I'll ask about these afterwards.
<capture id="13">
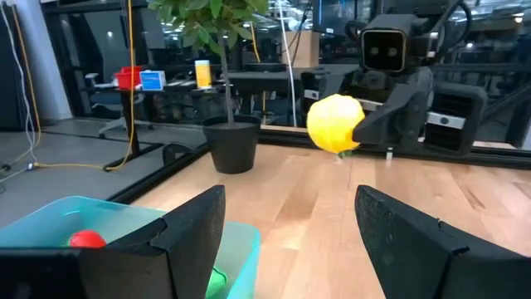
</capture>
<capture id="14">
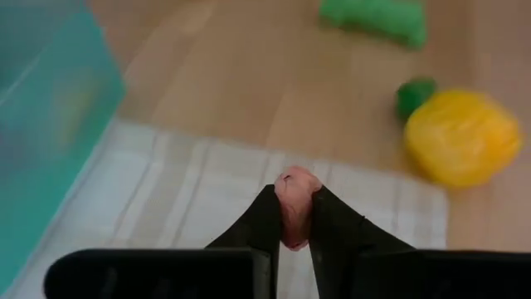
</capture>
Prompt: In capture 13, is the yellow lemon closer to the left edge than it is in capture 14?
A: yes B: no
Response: A

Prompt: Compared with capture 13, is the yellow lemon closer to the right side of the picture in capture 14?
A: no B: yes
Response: B

